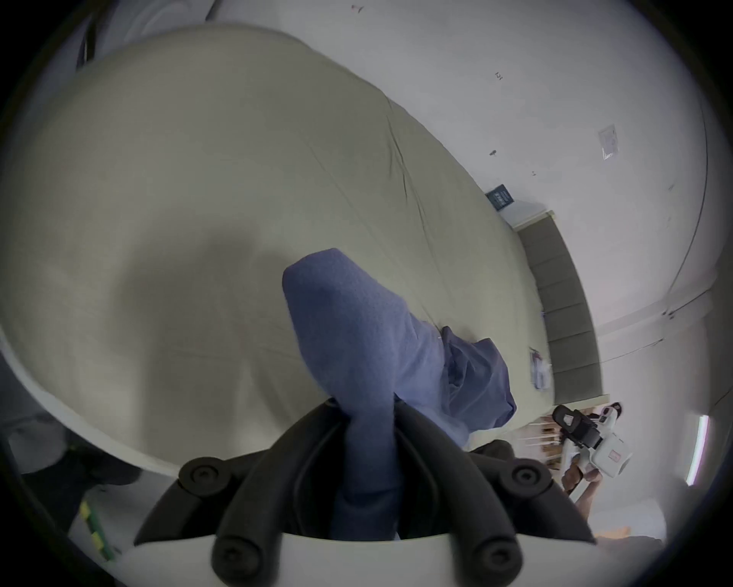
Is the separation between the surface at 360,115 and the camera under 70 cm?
Yes
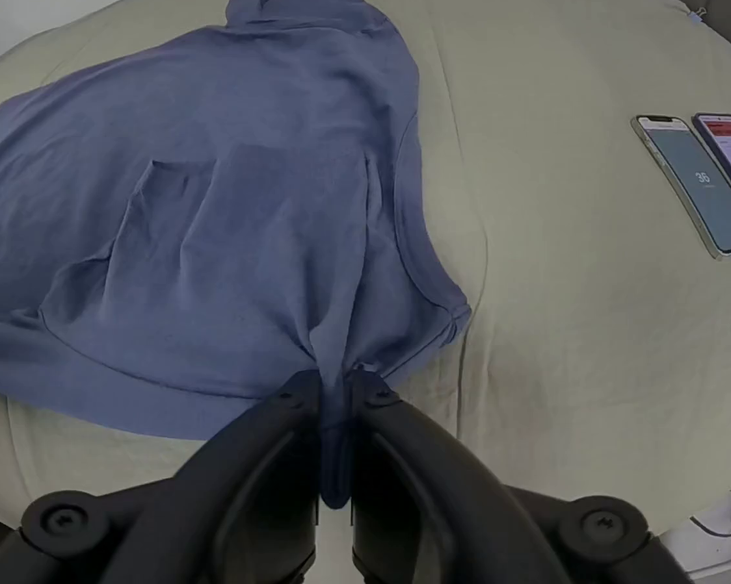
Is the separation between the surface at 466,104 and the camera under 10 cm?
No
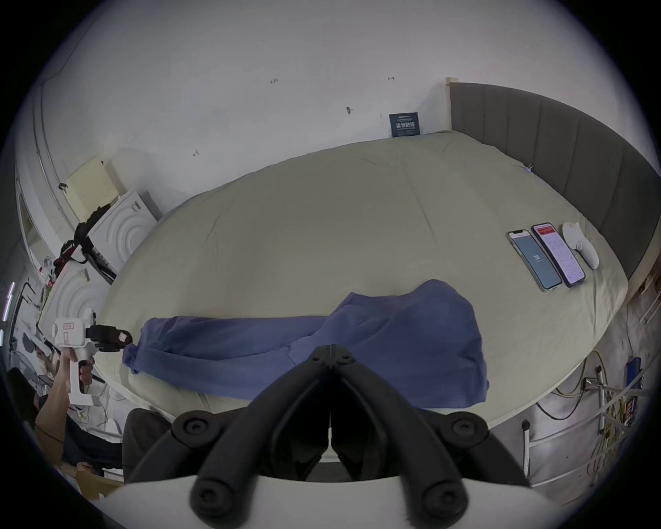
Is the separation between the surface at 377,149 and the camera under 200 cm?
Yes
